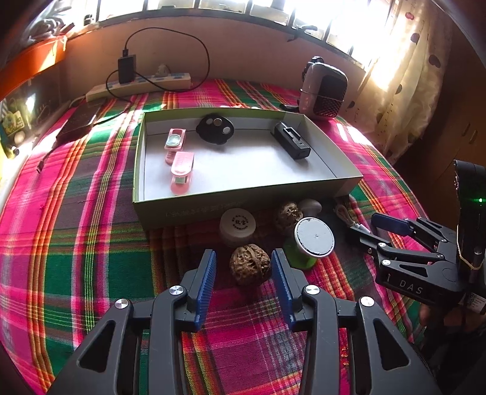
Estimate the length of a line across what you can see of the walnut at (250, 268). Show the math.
Physical size: about 2.7 cm
Edges: (247, 244), (252, 285)
Apparent size = sqrt((252 - 247)^2 + (285 - 244)^2) = 41 px
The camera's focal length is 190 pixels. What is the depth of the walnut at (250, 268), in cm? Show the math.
Depth = focal length * physical size / apparent size = 190 * 2.7 / 41 = 12.5 cm
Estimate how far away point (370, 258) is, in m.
0.163
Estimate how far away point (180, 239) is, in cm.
13.8
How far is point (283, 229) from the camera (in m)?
0.143
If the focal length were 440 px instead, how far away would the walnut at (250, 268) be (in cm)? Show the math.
Depth = focal length * physical size / apparent size = 440 * 2.7 / 41 = 29.0 cm
